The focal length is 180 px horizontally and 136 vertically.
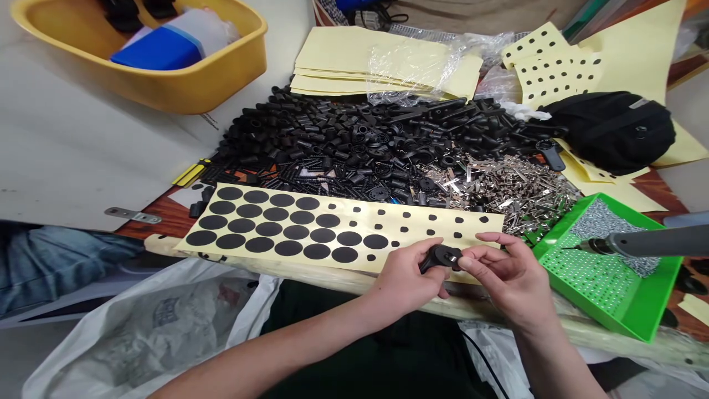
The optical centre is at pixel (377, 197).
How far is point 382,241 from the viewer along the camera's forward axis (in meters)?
0.28

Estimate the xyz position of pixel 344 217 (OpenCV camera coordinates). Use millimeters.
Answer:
(-55, 44, 293)

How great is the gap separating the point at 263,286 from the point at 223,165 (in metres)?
0.35

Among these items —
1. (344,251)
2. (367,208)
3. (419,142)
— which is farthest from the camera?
(419,142)

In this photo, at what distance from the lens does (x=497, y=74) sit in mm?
441

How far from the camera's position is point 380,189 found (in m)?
0.32

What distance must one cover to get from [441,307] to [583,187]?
0.46m

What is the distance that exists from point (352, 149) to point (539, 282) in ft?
1.20

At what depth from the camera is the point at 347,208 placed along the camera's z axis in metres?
0.30

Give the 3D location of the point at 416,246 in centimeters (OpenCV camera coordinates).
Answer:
(5.0, 8.2, 22.1)

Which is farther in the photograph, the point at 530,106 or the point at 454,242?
the point at 530,106

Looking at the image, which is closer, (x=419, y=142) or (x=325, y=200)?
(x=325, y=200)

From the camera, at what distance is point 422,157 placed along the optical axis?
357mm

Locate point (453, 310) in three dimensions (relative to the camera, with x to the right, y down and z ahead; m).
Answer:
(0.100, 0.198, 0.231)

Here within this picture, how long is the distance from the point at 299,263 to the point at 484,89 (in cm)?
67.0

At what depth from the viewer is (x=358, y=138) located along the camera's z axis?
1.185 feet

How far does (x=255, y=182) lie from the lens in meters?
0.31

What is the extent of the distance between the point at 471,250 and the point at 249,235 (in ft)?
1.05

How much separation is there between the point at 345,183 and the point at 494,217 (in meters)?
0.26

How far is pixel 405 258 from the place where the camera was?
0.665ft

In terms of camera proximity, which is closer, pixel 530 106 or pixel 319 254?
pixel 319 254

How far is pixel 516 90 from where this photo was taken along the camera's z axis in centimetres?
44.4

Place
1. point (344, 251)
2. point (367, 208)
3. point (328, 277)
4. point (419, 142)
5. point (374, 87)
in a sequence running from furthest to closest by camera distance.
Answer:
point (374, 87)
point (419, 142)
point (367, 208)
point (344, 251)
point (328, 277)
